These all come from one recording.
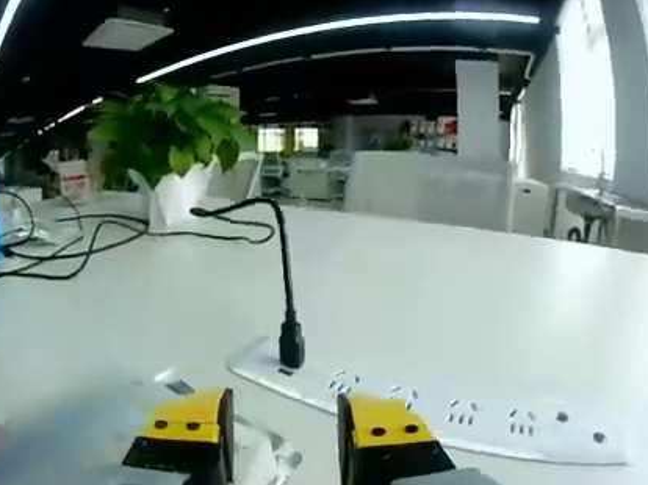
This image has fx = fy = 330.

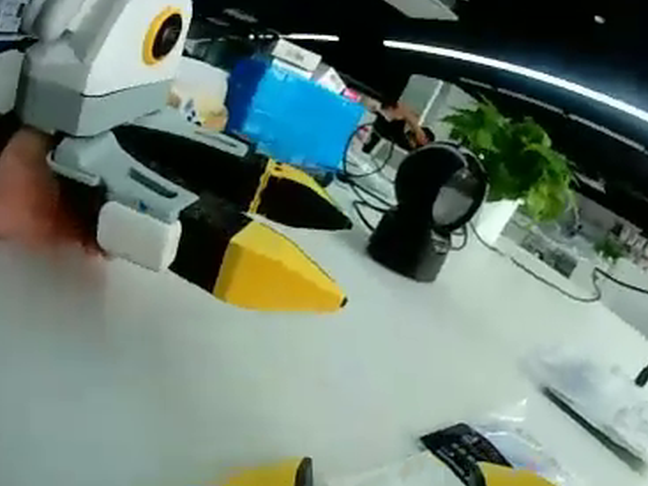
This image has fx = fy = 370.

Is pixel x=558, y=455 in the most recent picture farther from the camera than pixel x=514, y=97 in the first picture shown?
nope
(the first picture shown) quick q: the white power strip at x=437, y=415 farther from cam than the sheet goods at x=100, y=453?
yep
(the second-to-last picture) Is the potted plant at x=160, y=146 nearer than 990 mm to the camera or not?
yep
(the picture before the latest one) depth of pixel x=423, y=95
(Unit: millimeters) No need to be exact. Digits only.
5155
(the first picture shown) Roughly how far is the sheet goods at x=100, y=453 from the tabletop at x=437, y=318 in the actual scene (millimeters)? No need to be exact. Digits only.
295
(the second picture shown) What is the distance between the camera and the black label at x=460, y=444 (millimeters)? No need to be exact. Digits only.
156
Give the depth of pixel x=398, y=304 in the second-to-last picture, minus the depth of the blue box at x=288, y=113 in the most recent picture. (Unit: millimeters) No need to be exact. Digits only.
-254
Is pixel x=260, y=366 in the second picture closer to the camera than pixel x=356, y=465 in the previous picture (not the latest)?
nope
